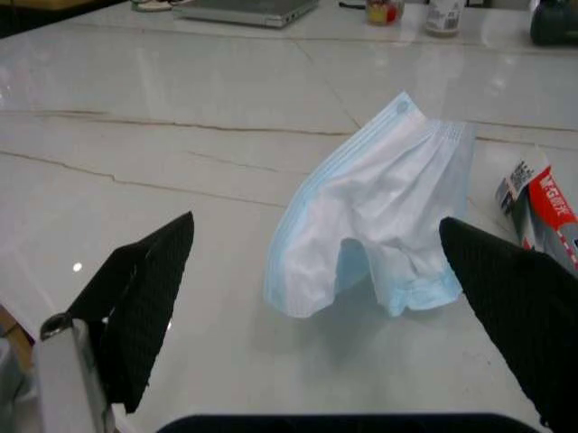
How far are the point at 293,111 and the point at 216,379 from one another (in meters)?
0.258

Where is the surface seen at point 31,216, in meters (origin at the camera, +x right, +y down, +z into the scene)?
(-0.230, 0.000, 0.260)

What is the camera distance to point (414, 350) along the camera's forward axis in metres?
0.163

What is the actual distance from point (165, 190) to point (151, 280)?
201mm

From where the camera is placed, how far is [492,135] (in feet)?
0.968

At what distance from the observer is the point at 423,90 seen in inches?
14.67

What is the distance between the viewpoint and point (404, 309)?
180 millimetres

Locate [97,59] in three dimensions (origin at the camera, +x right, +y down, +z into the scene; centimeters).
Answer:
(-35.2, -21.9, 53.8)

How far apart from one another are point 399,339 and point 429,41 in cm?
45.7

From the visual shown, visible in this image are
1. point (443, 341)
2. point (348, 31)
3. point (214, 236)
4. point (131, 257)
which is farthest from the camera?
point (348, 31)

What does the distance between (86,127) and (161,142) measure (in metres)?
0.118

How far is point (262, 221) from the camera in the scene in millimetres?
237

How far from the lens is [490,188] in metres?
0.245

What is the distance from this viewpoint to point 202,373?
0.163m

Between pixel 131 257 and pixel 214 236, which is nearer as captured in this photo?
pixel 131 257

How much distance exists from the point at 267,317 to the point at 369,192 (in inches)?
3.31

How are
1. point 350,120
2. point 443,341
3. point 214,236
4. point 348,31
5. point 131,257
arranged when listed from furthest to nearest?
point 348,31 → point 350,120 → point 214,236 → point 443,341 → point 131,257

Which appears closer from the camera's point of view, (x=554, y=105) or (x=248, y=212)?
(x=248, y=212)

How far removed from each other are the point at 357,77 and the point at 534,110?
0.205 meters

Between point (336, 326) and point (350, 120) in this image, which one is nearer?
point (336, 326)

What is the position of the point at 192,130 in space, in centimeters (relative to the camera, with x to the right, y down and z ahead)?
(-11.0, -7.6, 34.1)

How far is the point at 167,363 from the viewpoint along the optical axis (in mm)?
167

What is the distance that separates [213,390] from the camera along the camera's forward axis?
157 mm
